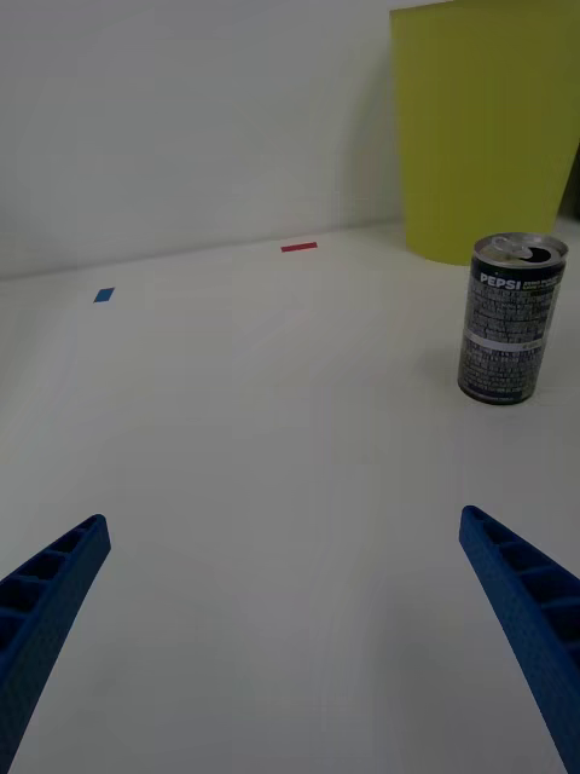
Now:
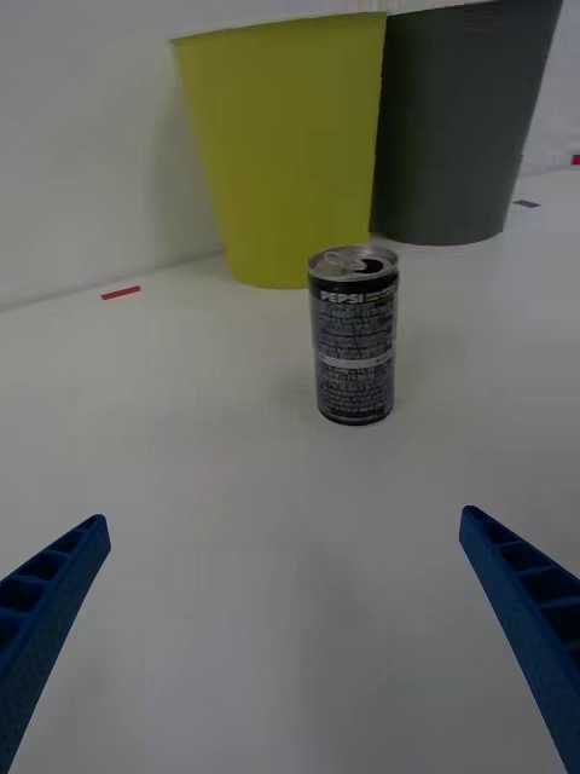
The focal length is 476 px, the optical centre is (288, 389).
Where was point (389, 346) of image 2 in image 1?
[540, 335]
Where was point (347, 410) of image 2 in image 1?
[484, 388]
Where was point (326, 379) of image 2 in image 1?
[470, 355]
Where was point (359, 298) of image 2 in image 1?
[516, 285]
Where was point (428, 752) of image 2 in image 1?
[477, 667]
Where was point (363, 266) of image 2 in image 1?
[528, 254]
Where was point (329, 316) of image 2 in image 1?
[484, 297]
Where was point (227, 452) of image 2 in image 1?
[366, 403]
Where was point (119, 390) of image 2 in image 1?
[286, 333]
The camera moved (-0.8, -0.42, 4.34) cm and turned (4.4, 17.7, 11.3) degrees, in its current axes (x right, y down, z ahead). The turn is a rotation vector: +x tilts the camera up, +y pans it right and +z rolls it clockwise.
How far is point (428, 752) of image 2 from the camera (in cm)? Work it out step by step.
Match in image 1: (477, 667)
Lens distortion: small
Without the rotation = (477, 667) rotated by (-4.4, -17.7, -11.3) degrees = (377, 664)
Shift in y = 664 - 752 = -88 px
Pixels from centre = 664 - 389 = 275 px
Depth = (focal length · move down - pixels from centre · move ahead) / shift = (476 · (-0.42) - 275 · 4.34) / (-88) = (-199.92 - 1193.5) / (-88) = -1393.42 / (-88) = 15.8 cm
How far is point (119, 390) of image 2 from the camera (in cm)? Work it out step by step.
Match in image 1: (286, 333)
Lens distortion: small
Without the rotation = (286, 333) rotated by (-4.4, -17.7, -11.3) degrees = (127, 384)
Shift in x = 127 - 119 = 8 px, too small to triangulate
Estimated depth ≈ 37.3 cm
